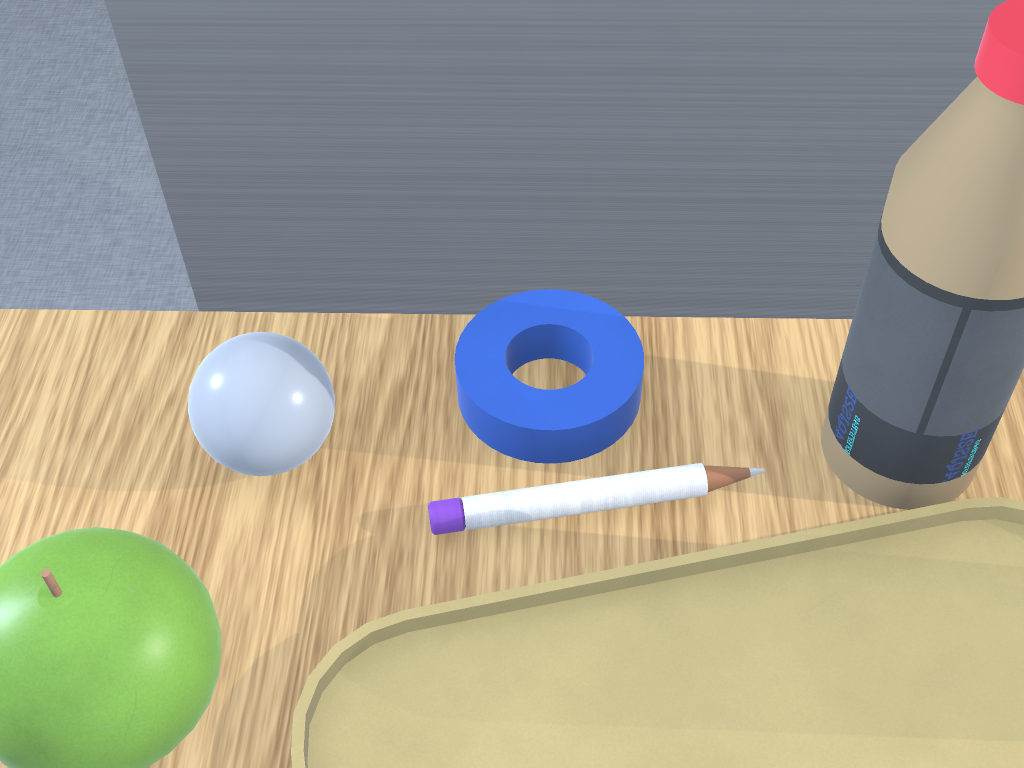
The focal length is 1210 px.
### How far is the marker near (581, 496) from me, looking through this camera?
Approximately 40.9 cm

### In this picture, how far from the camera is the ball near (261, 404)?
Approximately 39.5 cm

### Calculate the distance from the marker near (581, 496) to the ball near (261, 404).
Approximately 11.0 cm

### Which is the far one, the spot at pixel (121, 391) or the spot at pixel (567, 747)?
The spot at pixel (121, 391)

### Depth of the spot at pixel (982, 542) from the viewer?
Approximately 40.3 cm

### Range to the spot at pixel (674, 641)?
Approximately 38.2 cm

